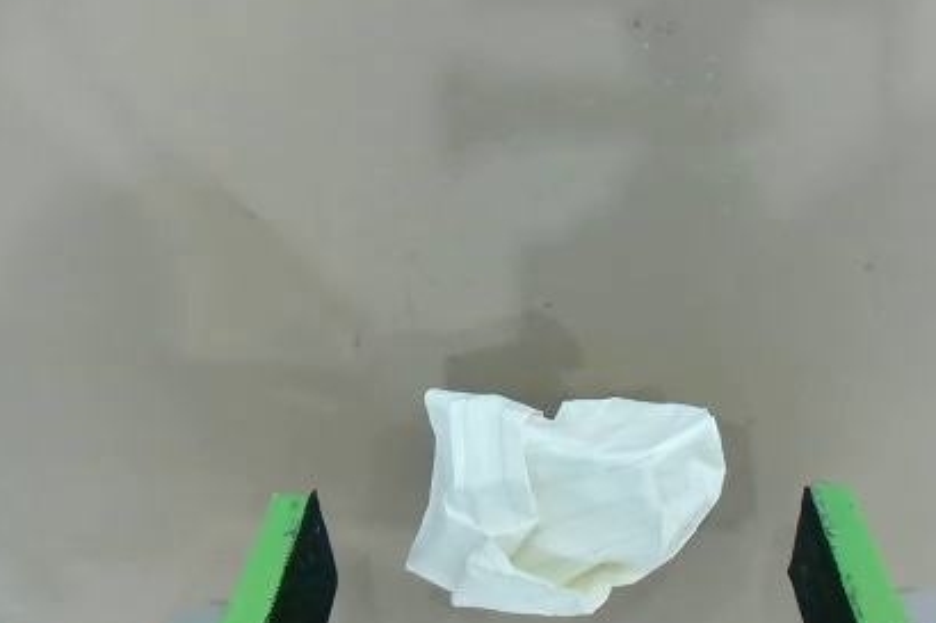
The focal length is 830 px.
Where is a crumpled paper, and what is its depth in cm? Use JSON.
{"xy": [569, 503], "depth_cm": 13.2}
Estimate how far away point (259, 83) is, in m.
0.148
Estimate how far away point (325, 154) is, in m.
0.150
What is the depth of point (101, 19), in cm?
14.7
